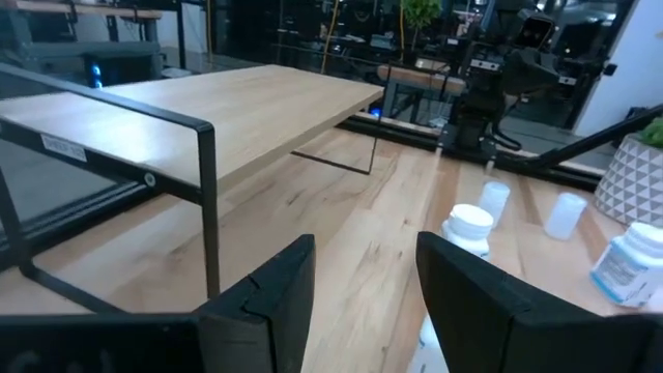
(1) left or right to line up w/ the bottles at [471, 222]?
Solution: I'd say right.
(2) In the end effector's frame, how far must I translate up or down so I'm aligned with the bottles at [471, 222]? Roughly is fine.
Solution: Move 3 in down.
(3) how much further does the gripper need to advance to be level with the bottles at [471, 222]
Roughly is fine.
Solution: That'd be 7 in.
